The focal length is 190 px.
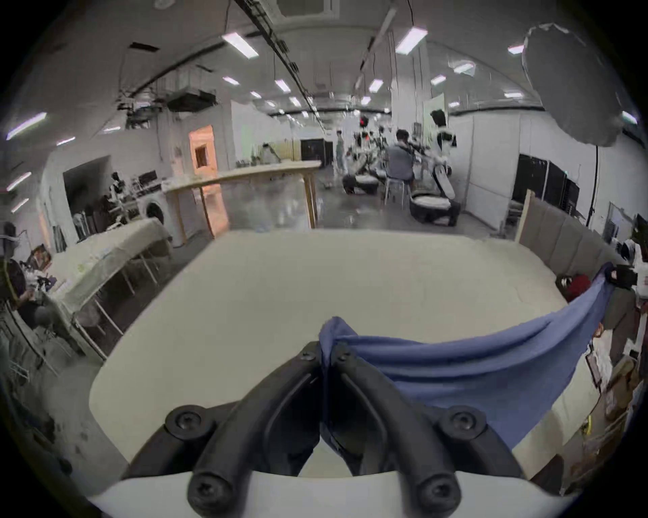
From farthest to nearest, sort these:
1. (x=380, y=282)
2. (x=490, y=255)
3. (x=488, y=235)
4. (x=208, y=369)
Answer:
(x=488, y=235), (x=490, y=255), (x=380, y=282), (x=208, y=369)

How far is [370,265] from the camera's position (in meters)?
0.738

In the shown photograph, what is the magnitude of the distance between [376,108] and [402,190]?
223.71 inches

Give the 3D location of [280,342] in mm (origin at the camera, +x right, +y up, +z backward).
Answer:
(-110, -212, -452)

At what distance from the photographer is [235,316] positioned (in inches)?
20.74

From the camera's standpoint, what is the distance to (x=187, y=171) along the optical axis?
5.579 m

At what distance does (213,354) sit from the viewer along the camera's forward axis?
0.408 m

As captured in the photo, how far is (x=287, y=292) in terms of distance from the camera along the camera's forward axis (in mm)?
619

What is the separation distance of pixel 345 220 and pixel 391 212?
80.8 centimetres

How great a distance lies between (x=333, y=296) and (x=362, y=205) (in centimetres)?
271.8

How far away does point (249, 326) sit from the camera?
0.497 m

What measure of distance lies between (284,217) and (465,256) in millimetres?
2422

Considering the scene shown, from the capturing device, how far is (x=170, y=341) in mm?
422

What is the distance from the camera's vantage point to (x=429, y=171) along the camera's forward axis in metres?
2.164

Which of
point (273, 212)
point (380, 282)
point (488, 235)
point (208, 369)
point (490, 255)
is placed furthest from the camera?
point (273, 212)

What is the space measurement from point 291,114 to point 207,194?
441.4cm

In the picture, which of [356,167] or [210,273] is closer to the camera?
[210,273]

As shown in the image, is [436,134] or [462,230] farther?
[462,230]

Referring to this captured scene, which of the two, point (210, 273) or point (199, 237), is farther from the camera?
point (199, 237)

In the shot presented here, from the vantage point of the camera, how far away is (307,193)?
5.588 feet

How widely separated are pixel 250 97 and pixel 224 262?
8.410 m

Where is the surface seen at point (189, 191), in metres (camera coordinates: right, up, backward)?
(-1.752, 0.886, -1.992)

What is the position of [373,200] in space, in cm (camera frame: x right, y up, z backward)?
(89.8, 108.1, -333.3)
